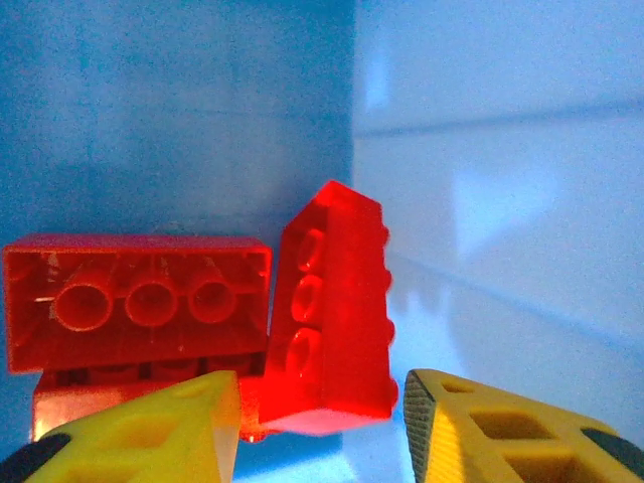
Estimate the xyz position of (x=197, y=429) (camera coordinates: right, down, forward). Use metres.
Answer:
(-0.020, 0.031, 0.064)

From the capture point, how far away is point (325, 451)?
16.7 cm

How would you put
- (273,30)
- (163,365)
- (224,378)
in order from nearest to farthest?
(224,378) → (163,365) → (273,30)

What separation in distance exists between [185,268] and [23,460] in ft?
0.194

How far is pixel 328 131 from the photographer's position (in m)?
0.139

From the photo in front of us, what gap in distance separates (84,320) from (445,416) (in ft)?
0.282

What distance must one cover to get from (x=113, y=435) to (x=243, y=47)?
0.365 ft

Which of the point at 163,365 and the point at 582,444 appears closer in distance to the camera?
the point at 582,444

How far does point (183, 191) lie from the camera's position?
0.126 m

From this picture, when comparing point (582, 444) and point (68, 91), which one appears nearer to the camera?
point (582, 444)

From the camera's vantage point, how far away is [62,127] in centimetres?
11.1

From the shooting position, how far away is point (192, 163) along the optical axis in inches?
4.94

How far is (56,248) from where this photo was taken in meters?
0.095

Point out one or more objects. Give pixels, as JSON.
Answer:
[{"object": "upended red brick", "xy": [332, 312]}]

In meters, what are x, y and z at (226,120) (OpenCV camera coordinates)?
(-0.029, -0.039, 0.127)

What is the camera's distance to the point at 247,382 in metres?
0.110

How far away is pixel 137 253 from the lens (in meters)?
0.102

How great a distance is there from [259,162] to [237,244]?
31 millimetres
